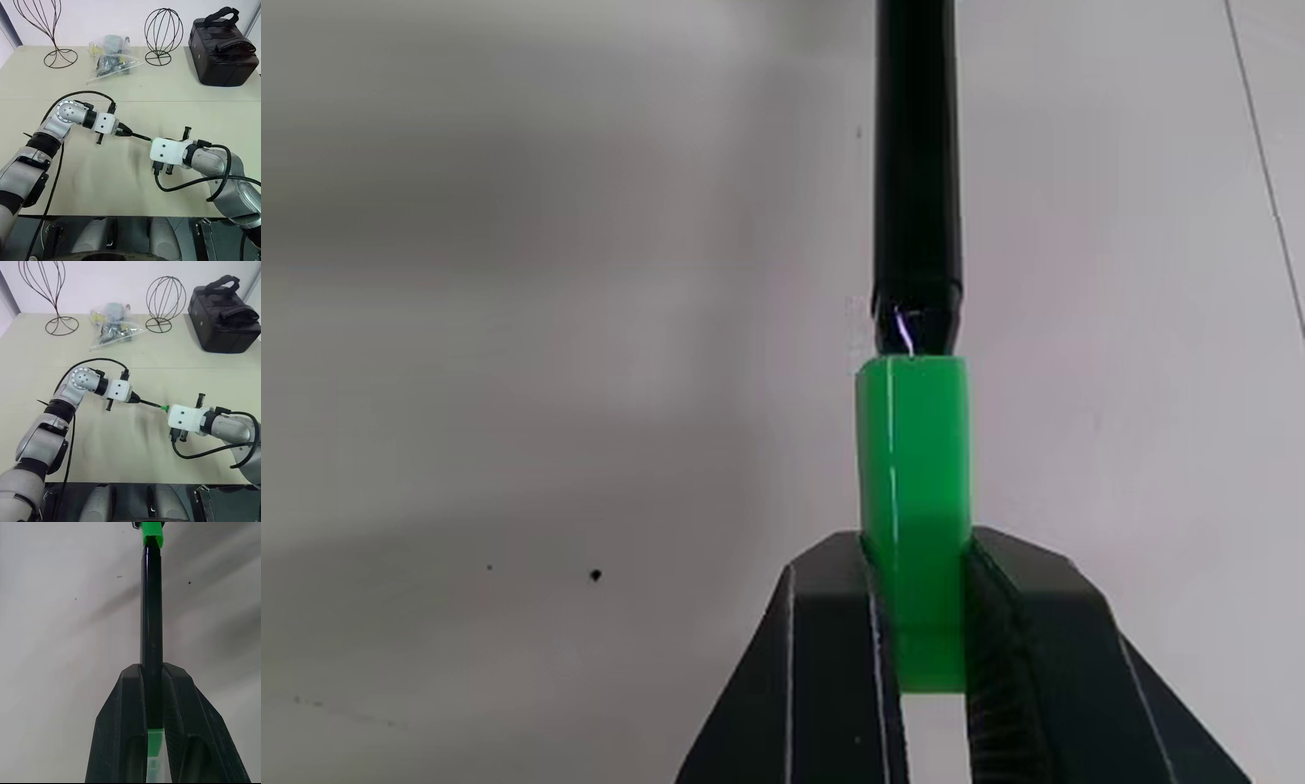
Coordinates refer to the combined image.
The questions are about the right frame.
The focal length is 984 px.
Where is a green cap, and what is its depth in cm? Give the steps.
Position in the image: (915, 498)
Edges: (913, 357), (913, 693)
Apparent size = 693 − 357 = 336 px
Real size ≈ 3.4 cm
Depth = focal length × real size / apparent size = 984 × 3.4 / 336 = 10.0 cm
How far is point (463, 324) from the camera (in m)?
0.141
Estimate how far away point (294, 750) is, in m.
0.120
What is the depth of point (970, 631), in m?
0.092
